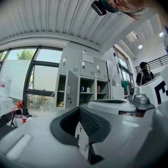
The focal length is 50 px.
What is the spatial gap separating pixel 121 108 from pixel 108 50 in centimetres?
216.7

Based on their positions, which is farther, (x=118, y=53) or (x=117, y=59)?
(x=118, y=53)

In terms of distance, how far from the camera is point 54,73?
131.0 centimetres

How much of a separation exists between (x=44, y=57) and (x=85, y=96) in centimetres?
173.6

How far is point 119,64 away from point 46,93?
13.478 ft

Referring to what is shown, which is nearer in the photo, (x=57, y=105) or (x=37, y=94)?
(x=57, y=105)

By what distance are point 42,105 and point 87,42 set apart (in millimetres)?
2493

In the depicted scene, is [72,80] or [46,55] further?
[46,55]

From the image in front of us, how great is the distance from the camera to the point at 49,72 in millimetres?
1252

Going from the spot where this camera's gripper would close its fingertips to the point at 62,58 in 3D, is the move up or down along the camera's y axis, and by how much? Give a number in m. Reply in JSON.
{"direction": "up", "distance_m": 0.434}

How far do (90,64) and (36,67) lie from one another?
5.161 ft

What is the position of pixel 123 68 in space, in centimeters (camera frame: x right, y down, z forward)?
(289.9, -112.3, 308.4)

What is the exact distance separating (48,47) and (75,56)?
1.47m

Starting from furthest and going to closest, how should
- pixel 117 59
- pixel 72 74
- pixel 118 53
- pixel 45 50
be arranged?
pixel 118 53 → pixel 117 59 → pixel 45 50 → pixel 72 74

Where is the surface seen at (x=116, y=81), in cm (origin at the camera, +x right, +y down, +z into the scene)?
(82.8, -6.0, 115.0)

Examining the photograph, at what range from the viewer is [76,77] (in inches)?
25.26

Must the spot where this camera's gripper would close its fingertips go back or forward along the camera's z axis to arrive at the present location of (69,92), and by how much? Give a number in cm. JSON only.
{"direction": "forward", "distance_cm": 36.3}

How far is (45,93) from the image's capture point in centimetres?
104.5

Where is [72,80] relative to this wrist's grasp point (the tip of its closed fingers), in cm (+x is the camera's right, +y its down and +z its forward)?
(-13.0, -8.6, 42.1)

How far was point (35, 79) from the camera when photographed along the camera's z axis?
1052 millimetres

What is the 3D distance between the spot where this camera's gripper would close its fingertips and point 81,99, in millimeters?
1004

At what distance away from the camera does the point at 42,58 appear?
118.7 cm

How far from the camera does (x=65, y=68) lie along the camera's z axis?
0.64m

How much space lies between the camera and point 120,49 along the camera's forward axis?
11.858 feet

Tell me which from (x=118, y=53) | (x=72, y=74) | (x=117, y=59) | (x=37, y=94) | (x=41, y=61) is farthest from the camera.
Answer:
(x=118, y=53)

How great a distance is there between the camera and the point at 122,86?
78.84 inches

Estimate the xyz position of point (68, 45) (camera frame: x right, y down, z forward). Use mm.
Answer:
(-458, -1156, 1216)
